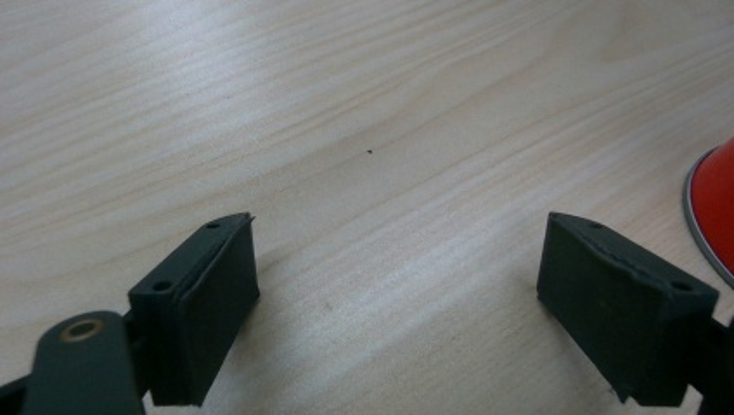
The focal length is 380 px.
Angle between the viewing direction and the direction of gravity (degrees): 29
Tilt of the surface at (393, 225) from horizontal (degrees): 0
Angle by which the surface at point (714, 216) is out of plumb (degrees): 16
